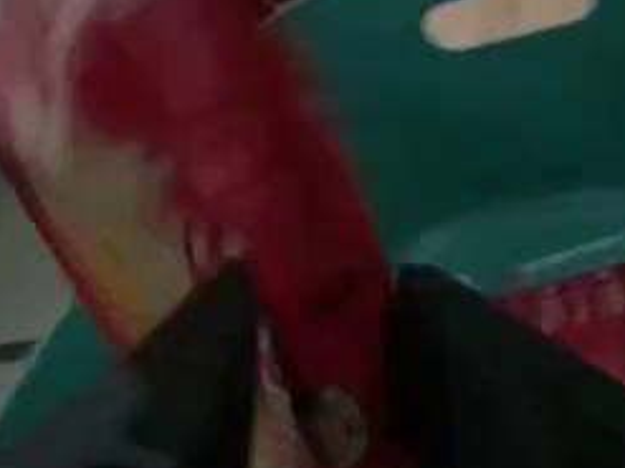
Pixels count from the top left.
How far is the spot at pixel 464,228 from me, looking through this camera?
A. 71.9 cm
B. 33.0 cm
B.
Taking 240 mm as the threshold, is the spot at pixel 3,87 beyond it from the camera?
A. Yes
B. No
B.
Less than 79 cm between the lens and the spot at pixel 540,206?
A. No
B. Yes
B.
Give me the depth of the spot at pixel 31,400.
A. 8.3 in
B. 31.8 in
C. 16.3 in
A.
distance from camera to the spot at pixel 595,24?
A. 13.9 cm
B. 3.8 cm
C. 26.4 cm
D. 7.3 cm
C.
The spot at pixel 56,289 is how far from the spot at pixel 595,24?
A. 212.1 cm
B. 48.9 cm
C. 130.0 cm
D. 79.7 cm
A.
